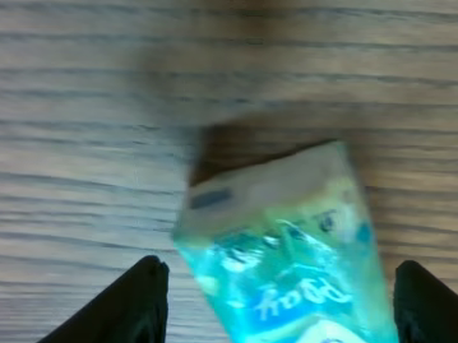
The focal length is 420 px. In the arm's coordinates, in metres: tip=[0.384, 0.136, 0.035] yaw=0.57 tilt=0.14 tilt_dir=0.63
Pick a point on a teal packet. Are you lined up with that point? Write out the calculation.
Teal packet: at (274, 237)
Spot straight below the gripper: (287, 254)
Error right in the image ≈ -0.002 m
Error up in the image ≈ 0.005 m
Image right, in the arm's axes = (cos(yaw), sin(yaw)) = (cos(0.57), sin(0.57)) = (0.842, 0.540)
Image up, in the arm's axes = (-sin(yaw), cos(yaw)) = (-0.540, 0.842)
Move = error right * image right + error up * image up = -0.002 * (0.842, 0.540) + 0.005 * (-0.540, 0.842) = (-0.004, 0.003) m
Target = tip + move = (0.384, 0.136) + (-0.004, 0.003) = (0.380, 0.139) m
Length of the move = sqrt((-0.004)^2 + 0.003^2) = 0.005 m
Lined up (within 0.02 m)? 0.005 < 0.02, so yes
